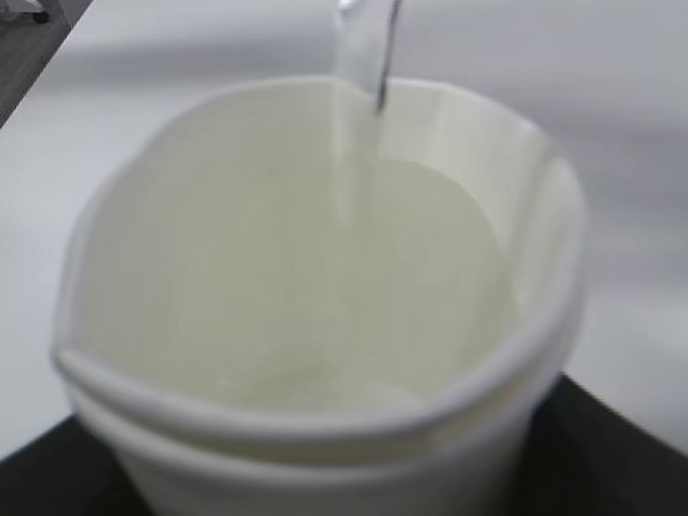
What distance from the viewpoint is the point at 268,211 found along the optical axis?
115 mm

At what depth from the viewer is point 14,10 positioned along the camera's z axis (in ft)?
7.00

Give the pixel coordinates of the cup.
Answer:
[312, 315]

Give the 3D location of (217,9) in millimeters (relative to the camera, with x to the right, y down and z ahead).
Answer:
(-102, -200, 483)

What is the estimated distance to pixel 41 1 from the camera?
2.23 meters

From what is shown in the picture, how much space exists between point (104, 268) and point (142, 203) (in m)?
0.01

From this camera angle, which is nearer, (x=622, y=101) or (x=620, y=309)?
(x=620, y=309)

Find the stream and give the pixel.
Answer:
[368, 18]

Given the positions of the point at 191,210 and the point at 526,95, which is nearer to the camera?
the point at 191,210

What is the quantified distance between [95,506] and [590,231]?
0.25 metres

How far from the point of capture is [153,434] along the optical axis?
8.4 centimetres

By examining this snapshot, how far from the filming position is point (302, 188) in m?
0.12

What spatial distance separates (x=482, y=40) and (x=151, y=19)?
262 mm

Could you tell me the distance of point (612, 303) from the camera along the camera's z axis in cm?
24.4

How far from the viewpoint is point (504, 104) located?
1.152 ft

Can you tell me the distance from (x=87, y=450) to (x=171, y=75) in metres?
0.38

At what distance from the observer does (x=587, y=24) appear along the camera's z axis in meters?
0.41

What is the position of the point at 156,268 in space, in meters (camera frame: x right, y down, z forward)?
(-0.030, 0.002, 0.097)

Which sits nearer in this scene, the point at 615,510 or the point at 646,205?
the point at 615,510
